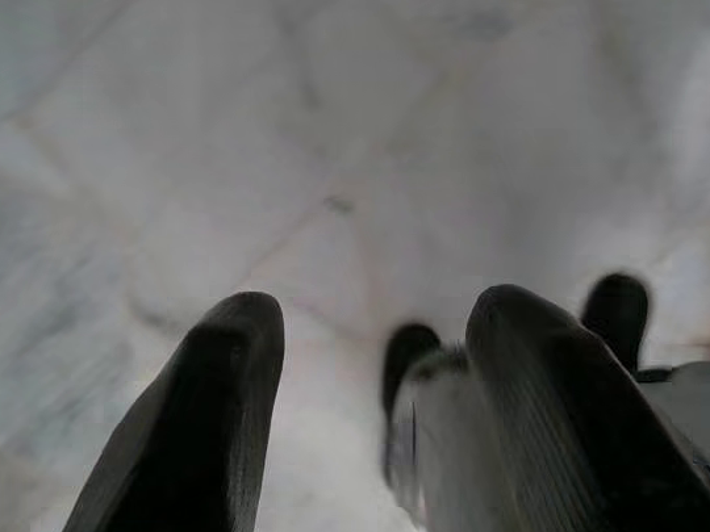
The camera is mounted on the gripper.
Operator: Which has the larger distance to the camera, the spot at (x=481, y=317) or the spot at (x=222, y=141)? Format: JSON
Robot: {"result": "spot at (x=222, y=141)"}
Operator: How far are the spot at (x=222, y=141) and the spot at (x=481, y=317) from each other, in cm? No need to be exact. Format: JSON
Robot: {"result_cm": 57}
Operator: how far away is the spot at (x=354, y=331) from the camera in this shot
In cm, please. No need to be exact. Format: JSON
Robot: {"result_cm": 64}
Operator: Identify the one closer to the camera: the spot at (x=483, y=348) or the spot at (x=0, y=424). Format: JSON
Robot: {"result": "spot at (x=483, y=348)"}
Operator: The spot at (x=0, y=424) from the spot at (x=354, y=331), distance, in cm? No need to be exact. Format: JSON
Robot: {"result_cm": 46}
